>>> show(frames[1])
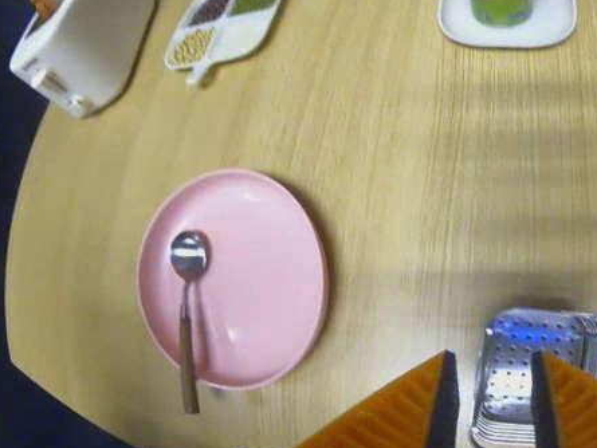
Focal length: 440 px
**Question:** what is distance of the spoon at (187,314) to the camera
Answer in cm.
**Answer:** Approximately 38.7 centimeters.

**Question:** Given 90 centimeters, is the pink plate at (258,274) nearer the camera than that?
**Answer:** yes

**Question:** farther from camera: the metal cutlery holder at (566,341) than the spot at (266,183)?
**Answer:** no

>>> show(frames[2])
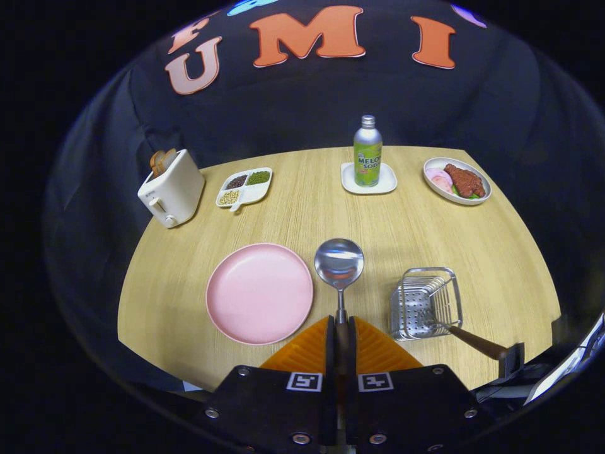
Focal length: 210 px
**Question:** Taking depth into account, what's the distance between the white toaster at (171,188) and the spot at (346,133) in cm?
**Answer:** About 59.6 centimeters, straight-line.

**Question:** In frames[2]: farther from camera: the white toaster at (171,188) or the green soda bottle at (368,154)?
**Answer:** Probably the white toaster.

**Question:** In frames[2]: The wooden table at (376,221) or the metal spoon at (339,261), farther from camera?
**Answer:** The wooden table is further away.

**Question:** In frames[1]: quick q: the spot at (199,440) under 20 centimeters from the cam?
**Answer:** no

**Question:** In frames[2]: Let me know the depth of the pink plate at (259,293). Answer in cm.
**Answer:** 34.0 centimeters.

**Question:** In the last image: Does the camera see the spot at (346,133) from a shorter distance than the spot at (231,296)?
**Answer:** no

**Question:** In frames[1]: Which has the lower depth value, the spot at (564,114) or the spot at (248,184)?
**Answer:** The spot at (564,114) is closer to the camera.

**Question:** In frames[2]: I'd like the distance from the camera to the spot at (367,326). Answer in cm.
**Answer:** It's 11.8 centimeters away.

